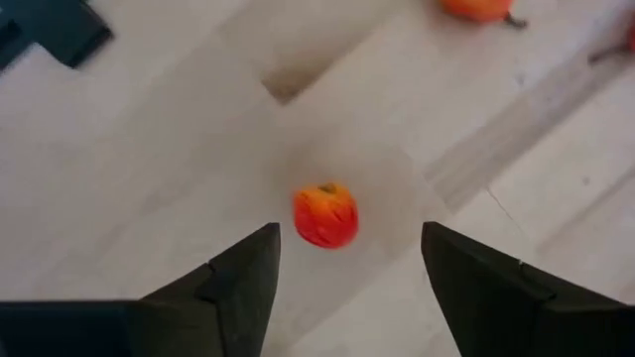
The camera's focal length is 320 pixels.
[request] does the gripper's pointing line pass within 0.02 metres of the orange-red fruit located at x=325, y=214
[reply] yes
